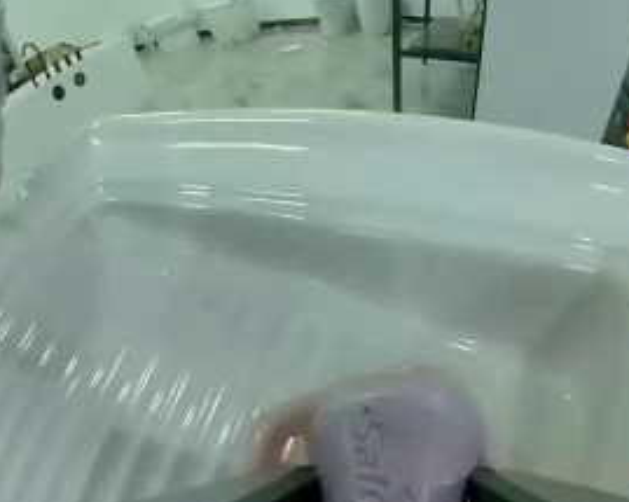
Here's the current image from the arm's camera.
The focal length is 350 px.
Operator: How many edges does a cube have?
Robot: A cube has 12 edges.
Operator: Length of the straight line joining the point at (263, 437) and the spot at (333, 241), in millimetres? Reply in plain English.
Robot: It's about 103 mm.
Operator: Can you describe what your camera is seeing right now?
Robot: I'm looking down into a glossy white basin with a ridged surface on one side, and a pale purple item with lettering on it is near my gripper. Beyond the basin there is a shiny floor, a dark-framed shelf and some whitish containers.
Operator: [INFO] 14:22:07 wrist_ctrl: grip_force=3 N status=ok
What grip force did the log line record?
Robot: The log line recorded a grip force of 3 N.
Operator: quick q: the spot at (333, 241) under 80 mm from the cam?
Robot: no
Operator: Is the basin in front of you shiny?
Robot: Yes, its surface shows many bright reflections.
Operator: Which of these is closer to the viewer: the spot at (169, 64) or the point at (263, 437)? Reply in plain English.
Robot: That's the point at (263, 437).
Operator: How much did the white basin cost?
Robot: I can't tell the basin's price from what I see.
